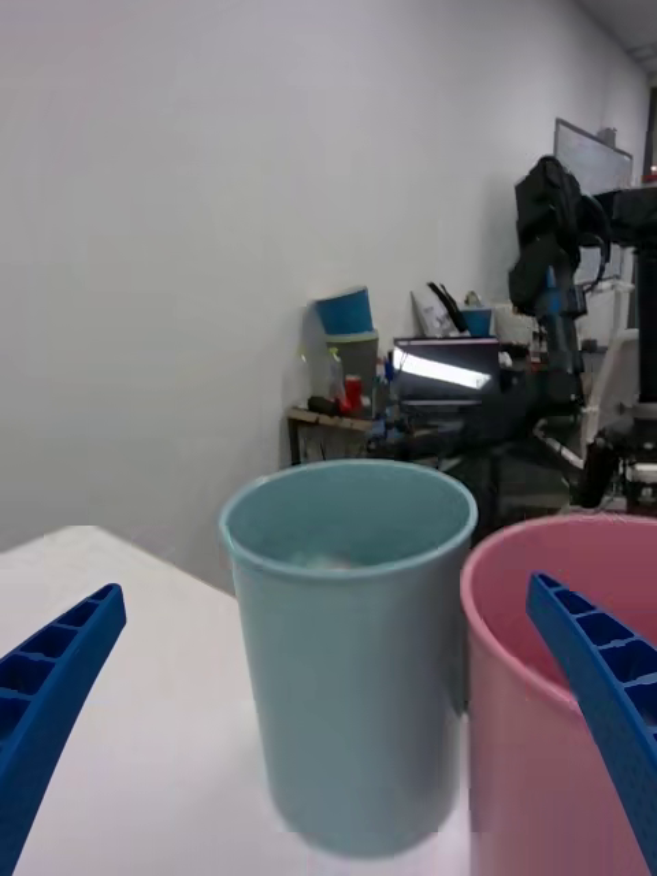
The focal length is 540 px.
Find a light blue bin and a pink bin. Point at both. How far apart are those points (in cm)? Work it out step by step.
Light blue bin: pixel (356, 694), depth ≈ 30.5 cm
Pink bin: pixel (537, 786), depth ≈ 21.0 cm
Offset in the image plane ≈ 6.6 cm
Depth offset = 30.5 - 21.0 = 9.5 cm
Distance = √(offset in the image plane² + depth offset²) = √(6.6² + 9.5²) = 11.6 cm
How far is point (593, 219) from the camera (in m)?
0.54
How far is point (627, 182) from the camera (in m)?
3.88
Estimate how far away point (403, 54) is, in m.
2.13
